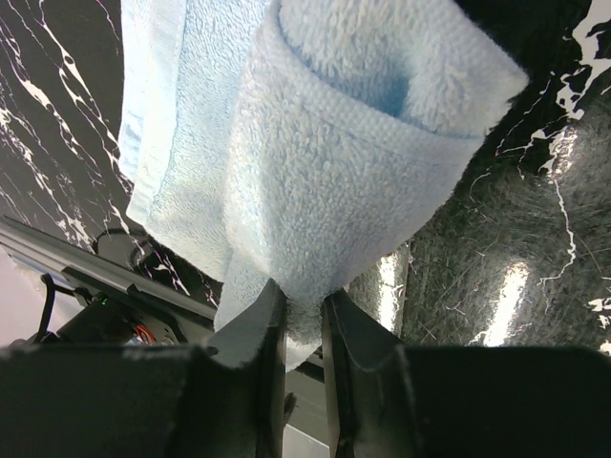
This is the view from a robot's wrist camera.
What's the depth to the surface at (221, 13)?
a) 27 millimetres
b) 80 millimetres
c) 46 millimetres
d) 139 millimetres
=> d
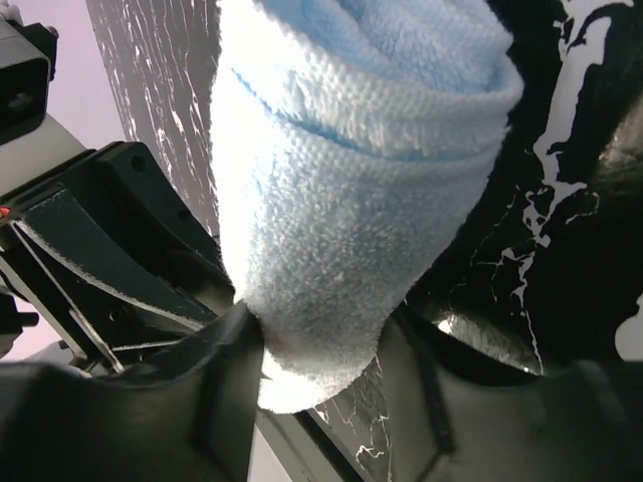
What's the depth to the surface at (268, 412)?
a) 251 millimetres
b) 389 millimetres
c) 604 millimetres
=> b
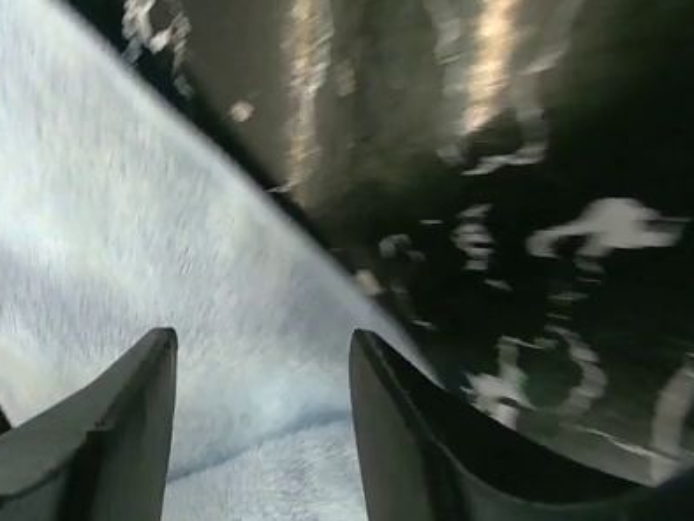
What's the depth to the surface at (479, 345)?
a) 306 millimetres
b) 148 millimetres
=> b
